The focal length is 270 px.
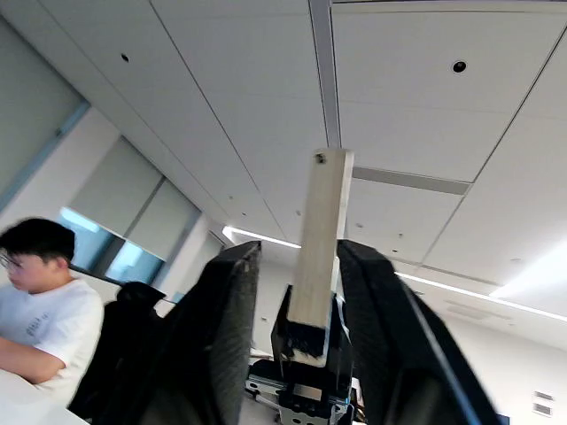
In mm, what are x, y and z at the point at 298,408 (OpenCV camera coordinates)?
(3, 117, 177)

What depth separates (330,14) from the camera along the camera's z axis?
1402mm

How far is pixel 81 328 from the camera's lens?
0.930m

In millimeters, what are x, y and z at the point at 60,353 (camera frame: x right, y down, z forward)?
(-733, 389, 844)

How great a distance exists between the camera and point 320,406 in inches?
7.03

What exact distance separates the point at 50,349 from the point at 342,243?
113.2 centimetres

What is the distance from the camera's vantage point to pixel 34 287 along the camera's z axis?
92.3 cm

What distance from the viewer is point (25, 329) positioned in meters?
0.903

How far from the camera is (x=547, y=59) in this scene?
48.57 inches

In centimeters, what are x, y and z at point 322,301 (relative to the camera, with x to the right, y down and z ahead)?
(1.3, 3.3, 12.4)

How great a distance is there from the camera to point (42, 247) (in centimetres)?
92.1

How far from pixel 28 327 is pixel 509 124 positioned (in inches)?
96.75

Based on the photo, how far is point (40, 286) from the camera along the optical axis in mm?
933

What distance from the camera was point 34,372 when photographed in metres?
0.777

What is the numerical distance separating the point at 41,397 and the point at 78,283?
418mm

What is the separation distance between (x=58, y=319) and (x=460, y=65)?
2081 mm

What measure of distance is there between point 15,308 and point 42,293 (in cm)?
9.9
